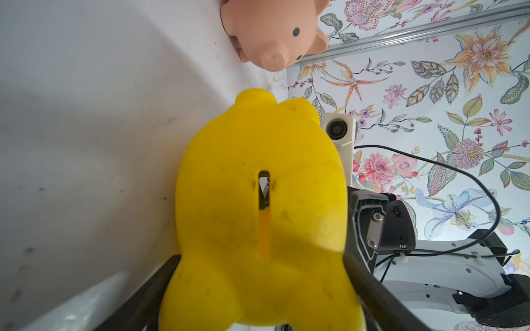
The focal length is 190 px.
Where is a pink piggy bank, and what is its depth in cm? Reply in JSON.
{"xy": [275, 28], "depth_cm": 18.1}
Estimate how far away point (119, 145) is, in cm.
8.2
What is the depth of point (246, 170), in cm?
7.8
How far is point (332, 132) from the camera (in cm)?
19.3
